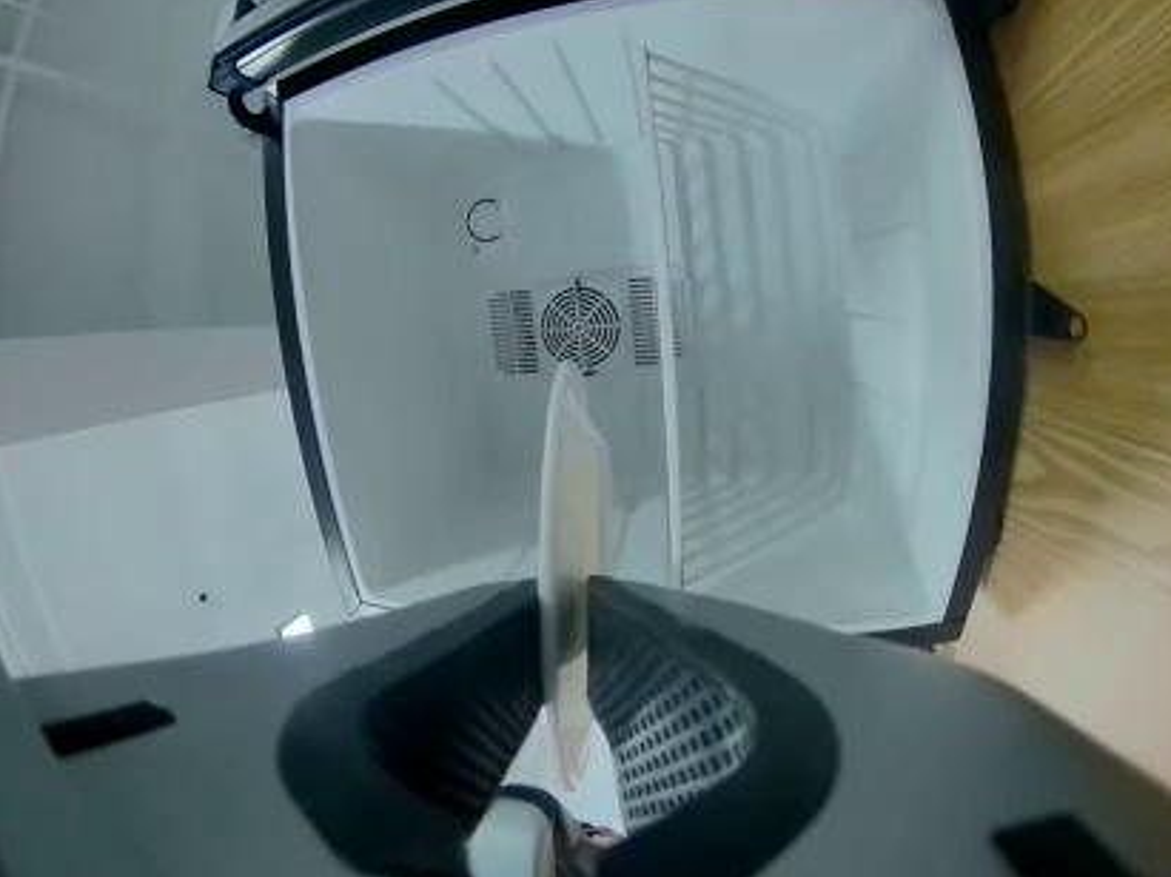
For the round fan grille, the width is 7.9 cm.
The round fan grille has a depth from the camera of 42.1 cm.
